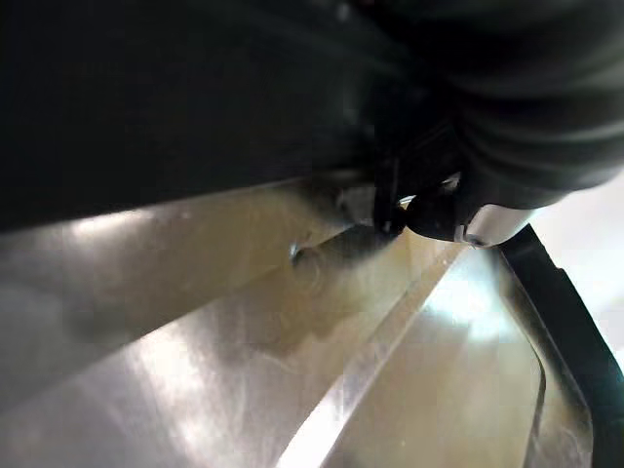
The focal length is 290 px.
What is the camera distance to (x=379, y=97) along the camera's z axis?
8.8 cm

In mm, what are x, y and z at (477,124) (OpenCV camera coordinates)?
(40, -31, 76)

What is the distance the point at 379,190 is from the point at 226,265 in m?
0.08

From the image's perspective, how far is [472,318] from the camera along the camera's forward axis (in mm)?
151

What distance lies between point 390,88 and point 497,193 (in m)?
0.04

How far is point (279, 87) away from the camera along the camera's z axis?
0.07 metres

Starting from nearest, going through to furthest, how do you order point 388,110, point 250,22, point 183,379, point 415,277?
point 250,22
point 183,379
point 388,110
point 415,277

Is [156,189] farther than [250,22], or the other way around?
[156,189]

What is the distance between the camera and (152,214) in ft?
0.26

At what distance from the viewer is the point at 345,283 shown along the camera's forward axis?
0.12 metres

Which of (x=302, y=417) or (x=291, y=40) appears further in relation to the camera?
(x=302, y=417)

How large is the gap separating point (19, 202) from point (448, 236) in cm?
11.4

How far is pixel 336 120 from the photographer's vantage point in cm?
9.0

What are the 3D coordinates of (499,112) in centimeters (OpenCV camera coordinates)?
(4.2, -3.1, 6.9)

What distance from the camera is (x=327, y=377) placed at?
0.336 feet

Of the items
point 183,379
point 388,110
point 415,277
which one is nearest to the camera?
point 183,379

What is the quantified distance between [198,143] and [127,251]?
0.03 meters

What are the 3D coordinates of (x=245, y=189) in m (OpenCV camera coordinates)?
(-0.027, -0.019, 0.102)

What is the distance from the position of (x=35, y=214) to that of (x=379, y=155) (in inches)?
4.57

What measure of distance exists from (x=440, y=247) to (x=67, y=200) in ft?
0.50

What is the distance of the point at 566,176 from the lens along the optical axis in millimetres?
74

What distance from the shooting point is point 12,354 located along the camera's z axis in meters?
0.06

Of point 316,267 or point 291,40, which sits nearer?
point 291,40
